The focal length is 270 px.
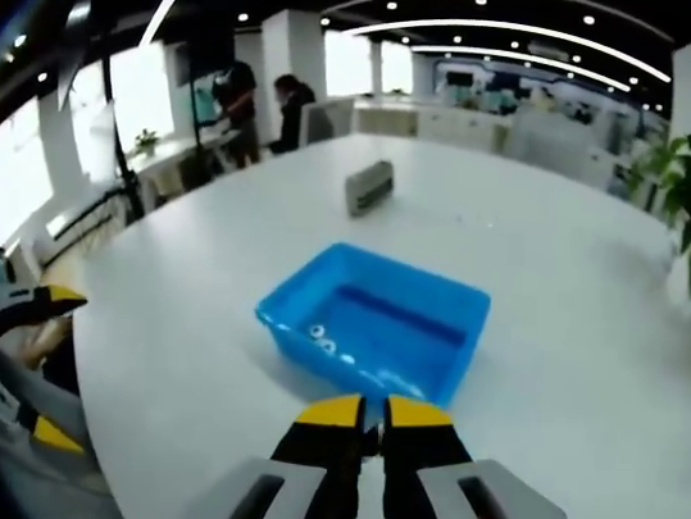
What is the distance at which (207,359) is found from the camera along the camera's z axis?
23.7 centimetres

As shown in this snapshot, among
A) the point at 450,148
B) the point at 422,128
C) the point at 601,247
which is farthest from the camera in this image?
the point at 422,128

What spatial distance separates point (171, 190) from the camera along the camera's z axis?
248.8 cm

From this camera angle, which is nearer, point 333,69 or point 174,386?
point 174,386

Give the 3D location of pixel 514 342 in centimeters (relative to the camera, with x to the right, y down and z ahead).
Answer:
(16.5, 8.3, 22.0)

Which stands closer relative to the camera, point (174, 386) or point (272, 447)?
point (272, 447)

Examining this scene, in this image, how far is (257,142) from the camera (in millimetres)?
2378

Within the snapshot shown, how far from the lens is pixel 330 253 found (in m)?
0.282

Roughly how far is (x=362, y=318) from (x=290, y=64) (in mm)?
3996

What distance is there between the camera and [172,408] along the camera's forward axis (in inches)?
7.43

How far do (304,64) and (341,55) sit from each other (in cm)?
154.0

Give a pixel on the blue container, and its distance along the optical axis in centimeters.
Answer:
(374, 322), 26.4 centimeters

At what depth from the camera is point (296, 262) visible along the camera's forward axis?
1.186ft

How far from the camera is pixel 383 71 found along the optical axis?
4.740 m

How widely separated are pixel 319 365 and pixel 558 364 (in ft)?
0.739

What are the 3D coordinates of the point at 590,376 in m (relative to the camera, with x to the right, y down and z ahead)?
(0.237, 0.116, 0.165)

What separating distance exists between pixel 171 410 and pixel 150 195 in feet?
6.810

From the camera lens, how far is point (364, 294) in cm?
29.0
